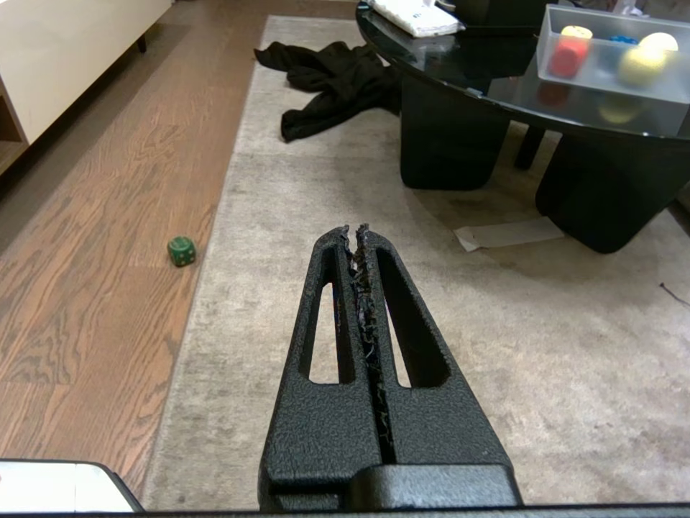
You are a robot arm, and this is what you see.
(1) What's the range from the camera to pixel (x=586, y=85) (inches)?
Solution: 31.4 in
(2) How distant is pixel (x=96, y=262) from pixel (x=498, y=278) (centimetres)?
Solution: 86.7 cm
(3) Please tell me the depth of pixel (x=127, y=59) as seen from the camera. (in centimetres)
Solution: 174.7 cm
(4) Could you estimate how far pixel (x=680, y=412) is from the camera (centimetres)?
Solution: 86.1 cm
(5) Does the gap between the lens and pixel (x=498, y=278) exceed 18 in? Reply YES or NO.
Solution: YES
